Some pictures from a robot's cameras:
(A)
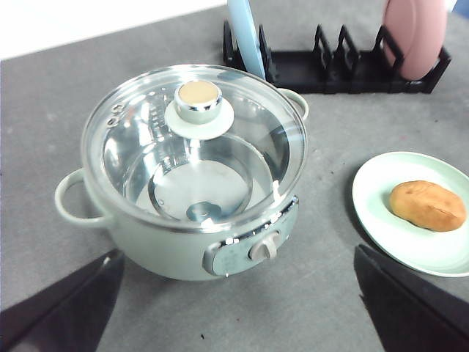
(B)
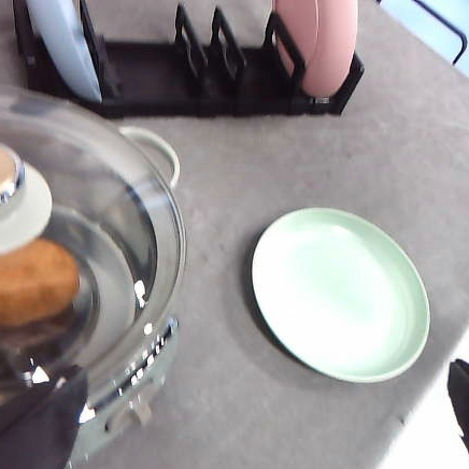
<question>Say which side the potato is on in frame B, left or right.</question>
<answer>left</answer>
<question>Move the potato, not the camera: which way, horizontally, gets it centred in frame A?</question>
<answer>left</answer>
